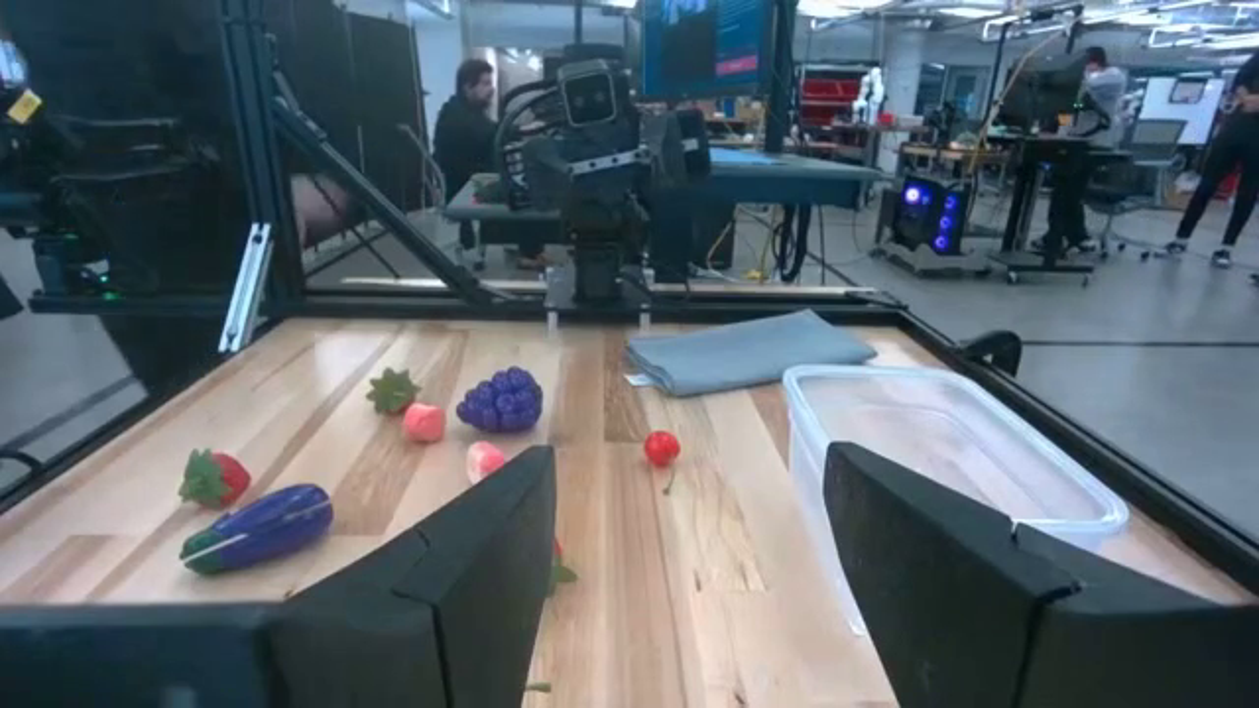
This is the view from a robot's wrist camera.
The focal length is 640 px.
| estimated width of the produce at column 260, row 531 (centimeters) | 3 |
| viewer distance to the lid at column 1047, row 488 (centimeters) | 33 |
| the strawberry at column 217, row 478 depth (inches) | 15 |
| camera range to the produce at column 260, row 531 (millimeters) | 343 |
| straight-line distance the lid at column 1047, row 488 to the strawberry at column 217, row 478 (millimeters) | 474 |
